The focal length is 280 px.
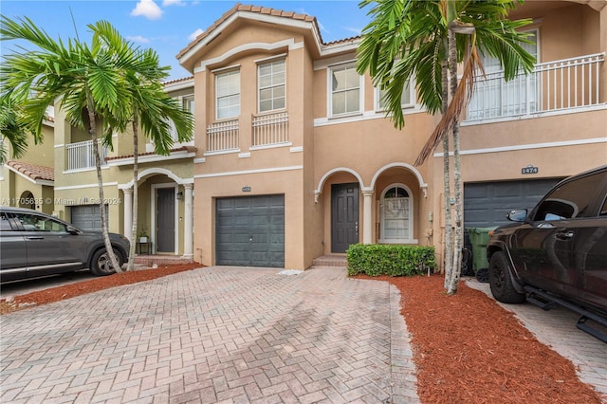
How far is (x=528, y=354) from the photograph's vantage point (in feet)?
10.2

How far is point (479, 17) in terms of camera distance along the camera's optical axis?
194 inches

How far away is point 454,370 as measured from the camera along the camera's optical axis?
281cm

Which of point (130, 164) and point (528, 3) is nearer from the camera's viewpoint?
point (528, 3)

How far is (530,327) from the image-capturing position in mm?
3846

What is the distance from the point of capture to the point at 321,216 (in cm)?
991

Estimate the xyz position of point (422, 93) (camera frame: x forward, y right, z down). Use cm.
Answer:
(610, 262, -239)

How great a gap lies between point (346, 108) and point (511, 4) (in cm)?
526

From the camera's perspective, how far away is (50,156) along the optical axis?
15711 mm

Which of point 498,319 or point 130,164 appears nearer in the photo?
point 498,319

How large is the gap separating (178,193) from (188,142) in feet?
6.93

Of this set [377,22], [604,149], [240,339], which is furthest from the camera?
[604,149]

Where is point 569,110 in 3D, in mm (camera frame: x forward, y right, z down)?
(6449, 6205, -2135)

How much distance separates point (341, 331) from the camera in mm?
3943

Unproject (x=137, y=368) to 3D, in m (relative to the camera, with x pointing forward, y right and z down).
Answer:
(3.09, -1.85, 1.86)

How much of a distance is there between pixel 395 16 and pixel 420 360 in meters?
4.71

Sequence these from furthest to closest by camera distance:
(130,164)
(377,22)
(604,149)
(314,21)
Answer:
(130,164) > (314,21) > (604,149) > (377,22)

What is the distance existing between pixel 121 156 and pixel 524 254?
13.5 meters

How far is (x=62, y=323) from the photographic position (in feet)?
14.6

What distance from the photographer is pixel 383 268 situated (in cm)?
723

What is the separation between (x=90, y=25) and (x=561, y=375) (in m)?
10.7

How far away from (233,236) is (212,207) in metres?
1.30

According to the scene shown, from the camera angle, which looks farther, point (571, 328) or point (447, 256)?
point (447, 256)
